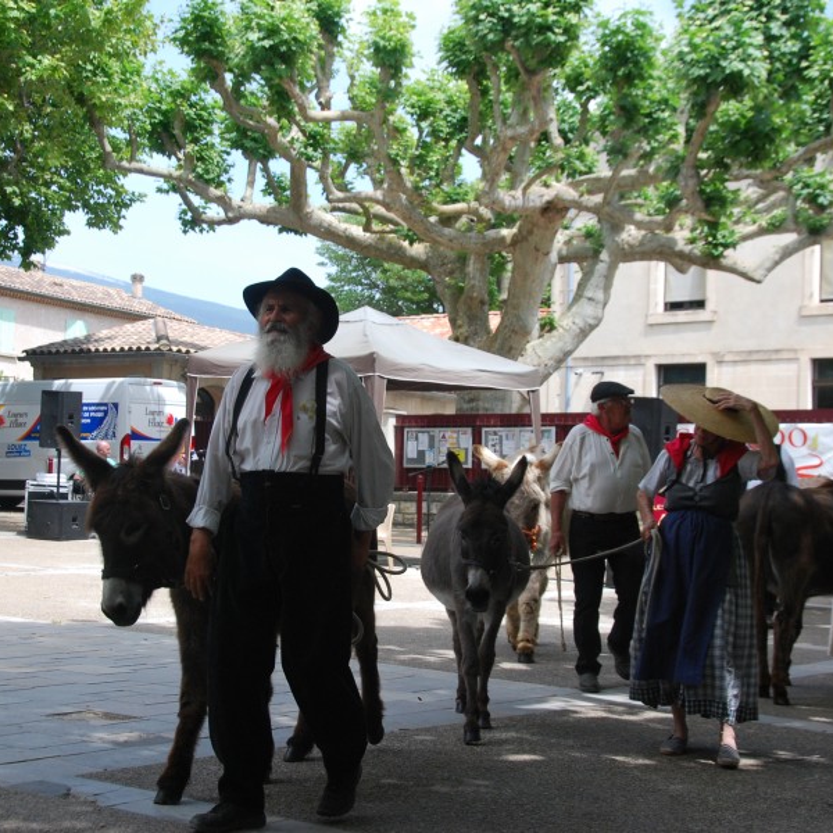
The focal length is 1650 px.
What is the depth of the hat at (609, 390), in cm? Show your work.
Edge pixels: (590, 398), (634, 391)
True size ≈ 25.4 cm
Size in pixels = √((634 - 590)² + (398 - 391)²) = 45 px
Distance = focal length × true size / size in pixels = 1650 × 25.4 / 45 = 931.3 cm
